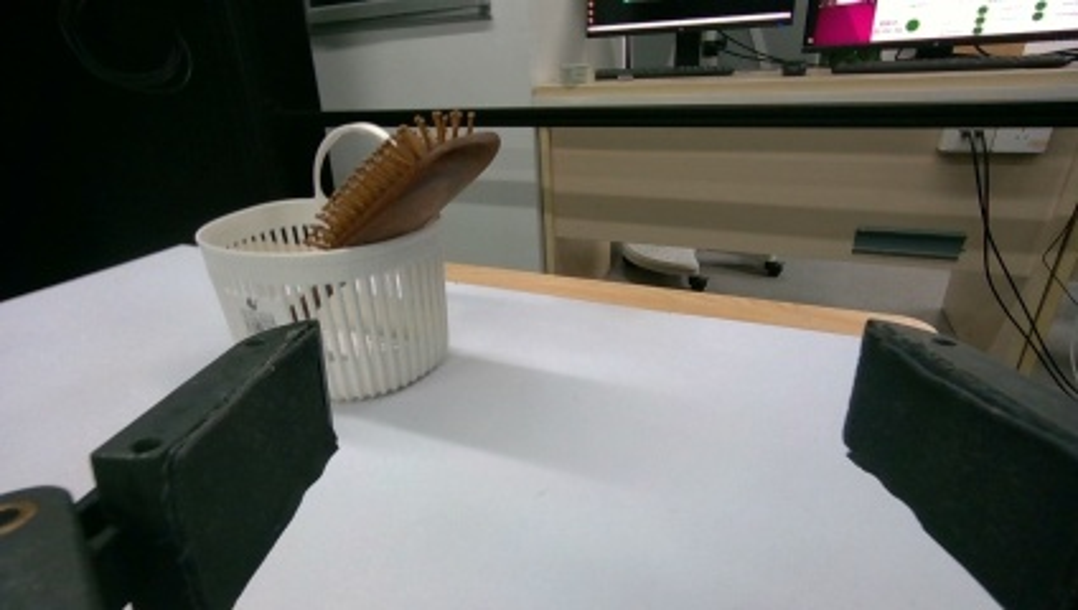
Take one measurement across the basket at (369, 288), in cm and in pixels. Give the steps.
Physical size ≈ 13.5 cm
Edges: (233, 330), (441, 257)
Apparent size = √((441 − 233)² + (330 − 257)²) = 220 px
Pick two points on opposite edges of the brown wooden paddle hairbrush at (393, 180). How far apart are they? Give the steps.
Physical size ≈ 4.7 cm
Edges: (369, 156), (432, 219)
Apparent size = √((432 − 369)² + (219 − 156)²) = 89 px
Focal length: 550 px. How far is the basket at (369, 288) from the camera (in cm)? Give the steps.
Depth = focal length × physical size ÷ apparent size = 550 × 13.5 ÷ 220 = 33.8 cm
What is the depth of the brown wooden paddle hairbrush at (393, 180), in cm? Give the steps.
Depth = focal length × physical size ÷ apparent size = 550 × 4.7 ÷ 89 = 29.0 cm
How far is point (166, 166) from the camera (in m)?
1.434
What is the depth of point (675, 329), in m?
0.413
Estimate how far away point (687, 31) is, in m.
1.642
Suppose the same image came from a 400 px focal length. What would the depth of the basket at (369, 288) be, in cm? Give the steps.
Depth = focal length × physical size ÷ apparent size = 400 × 13.5 ÷ 220 = 24.5 cm
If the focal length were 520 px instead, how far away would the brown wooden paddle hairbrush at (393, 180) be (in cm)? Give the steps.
Depth = focal length × physical size ÷ apparent size = 520 × 4.7 ÷ 89 = 27.5 cm
